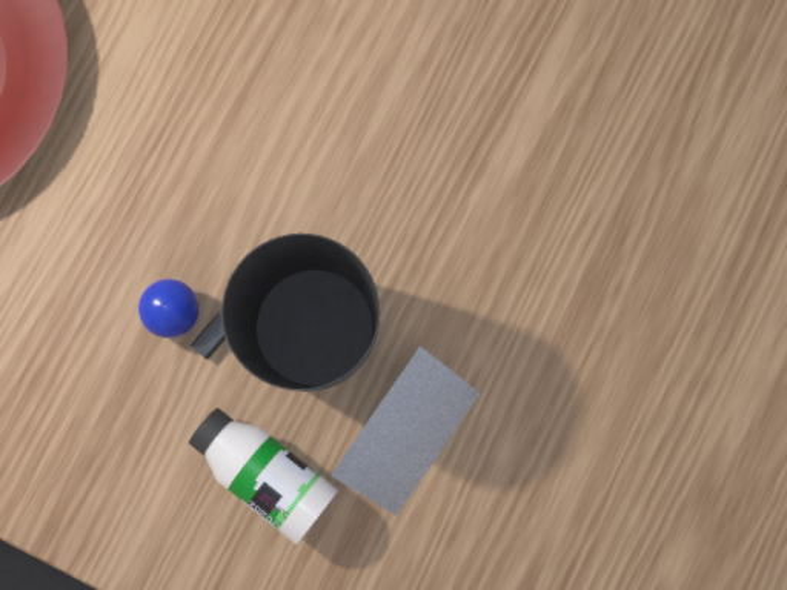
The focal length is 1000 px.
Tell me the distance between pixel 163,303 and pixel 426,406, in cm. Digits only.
18.4
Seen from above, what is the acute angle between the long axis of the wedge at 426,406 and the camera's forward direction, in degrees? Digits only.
33
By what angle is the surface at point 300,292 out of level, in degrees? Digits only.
0
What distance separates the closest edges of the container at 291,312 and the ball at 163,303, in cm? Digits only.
3.6
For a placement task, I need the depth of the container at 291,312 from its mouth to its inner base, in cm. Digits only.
10.7
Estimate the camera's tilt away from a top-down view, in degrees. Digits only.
7
